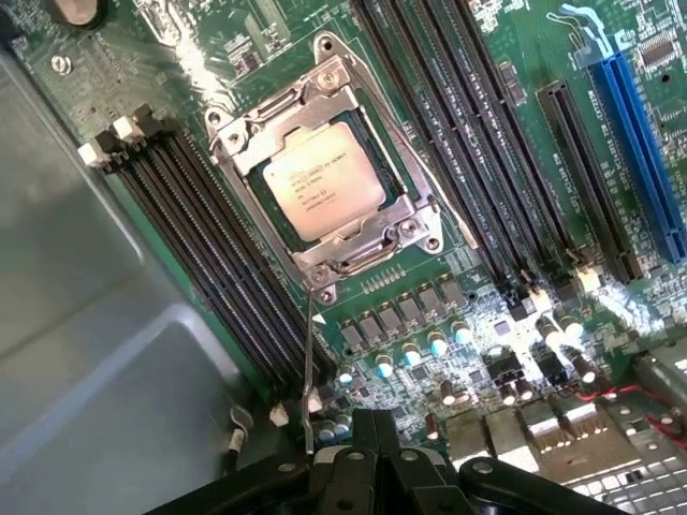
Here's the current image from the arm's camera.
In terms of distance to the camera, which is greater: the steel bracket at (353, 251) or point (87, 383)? The steel bracket at (353, 251).
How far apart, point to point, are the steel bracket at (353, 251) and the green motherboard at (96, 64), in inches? About 5.4 inches.
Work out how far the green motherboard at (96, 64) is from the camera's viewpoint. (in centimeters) About 18.0 centimeters.
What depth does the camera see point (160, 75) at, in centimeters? About 17.9 centimeters.
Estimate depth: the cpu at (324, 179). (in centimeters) About 17.8 centimeters.
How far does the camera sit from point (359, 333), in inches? About 8.0 inches.
